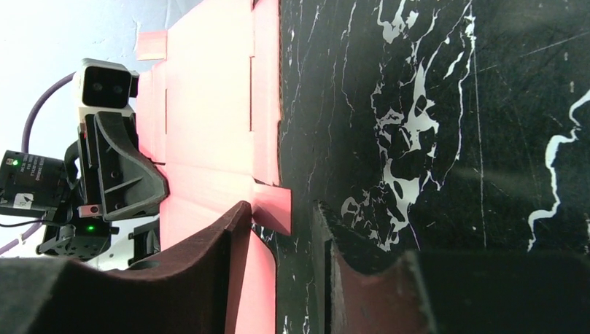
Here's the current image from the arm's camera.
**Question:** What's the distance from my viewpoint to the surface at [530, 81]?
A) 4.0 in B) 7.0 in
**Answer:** A) 4.0 in

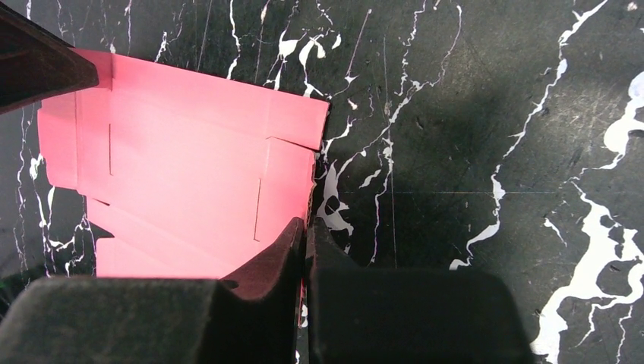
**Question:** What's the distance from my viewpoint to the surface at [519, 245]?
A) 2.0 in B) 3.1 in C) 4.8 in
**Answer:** C) 4.8 in

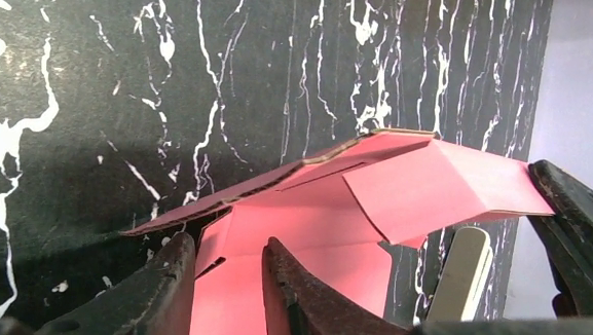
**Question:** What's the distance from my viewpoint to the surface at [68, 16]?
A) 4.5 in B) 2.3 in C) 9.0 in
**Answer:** A) 4.5 in

